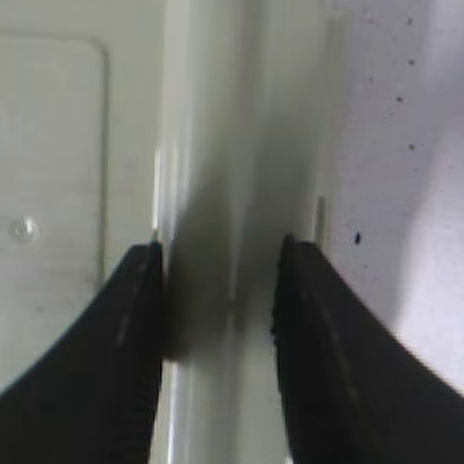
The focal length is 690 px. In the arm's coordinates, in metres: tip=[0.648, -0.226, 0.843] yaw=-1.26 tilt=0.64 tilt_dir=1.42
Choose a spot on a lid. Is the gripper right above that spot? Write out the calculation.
Lid: pixel (13, 170)
Going straight down, the gripper lands at: (220, 289)
Offset right in the picture ≈ -0.037 m
Offset up in the picture ≈ 0.019 m
Picture right, in the arm's axes = (cos(yaw), sin(yaw)) = (cos(-1.26), sin(-1.26)) = (0.306, -0.952)
Picture up, in the arm's axes = (-sin(yaw), cos(yaw)) = (0.952, 0.306)
Move = offset right · picture right + offset up · picture up = -0.037 · (0.306, -0.952) + 0.019 · (0.952, 0.306) = (0.007, 0.041) m
New position = tip + move = (0.648, -0.226) + (0.007, 0.041) = (0.655, -0.185) m
Distance to move = √(0.007² + 0.041²) = 0.042 m
Lined up (within 0.02 m)? 0.042 ≥ 0.02, so no
